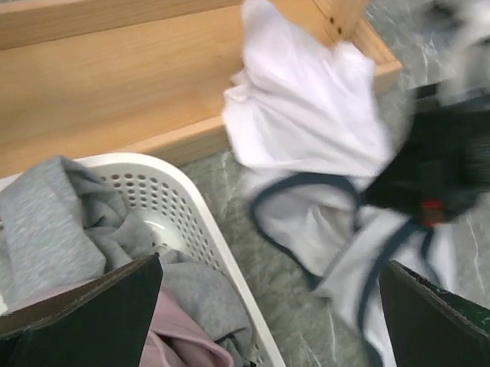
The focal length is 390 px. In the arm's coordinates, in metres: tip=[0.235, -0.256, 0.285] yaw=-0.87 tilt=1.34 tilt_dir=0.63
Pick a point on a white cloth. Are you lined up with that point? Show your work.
White cloth: pixel (306, 130)
Spot straight below the gripper: (219, 334)
Error right in the picture ≈ 0.083 m
Error up in the picture ≈ 0.238 m
Picture right, in the arm's axes = (cos(yaw), sin(yaw)) = (cos(-0.87), sin(-0.87)) = (0.645, -0.764)
Picture up, in the arm's axes = (-sin(yaw), cos(yaw)) = (0.764, 0.645)
Move = error right × picture right + error up × picture up = 0.083 × (0.645, -0.764) + 0.238 × (0.764, 0.645) = (0.235, 0.090) m
New position = tip + move = (0.235, -0.256) + (0.235, 0.090) = (0.470, -0.166) m
Distance to move = √(0.235² + 0.090²) = 0.252 m
Lined up (within 0.02 m)? 0.252 ≥ 0.02, so no
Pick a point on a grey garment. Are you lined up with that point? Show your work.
Grey garment: pixel (57, 199)
Spot straight below the gripper: (219, 334)
Error right in the picture ≈ -0.129 m
Error up in the picture ≈ 0.086 m
Picture right, in the arm's axes = (cos(yaw), sin(yaw)) = (cos(-0.87), sin(-0.87)) = (0.645, -0.764)
Picture up, in the arm's axes = (-sin(yaw), cos(yaw)) = (0.764, 0.645)
Move = error right × picture right + error up × picture up = -0.129 × (0.645, -0.764) + 0.086 × (0.764, 0.645) = (-0.018, 0.154) m
New position = tip + move = (0.235, -0.256) + (-0.018, 0.154) = (0.217, -0.102) m
Distance to move = √((-0.018)² + 0.154²) = 0.155 m
Lined up (within 0.02 m)? 0.155 ≥ 0.02, so no
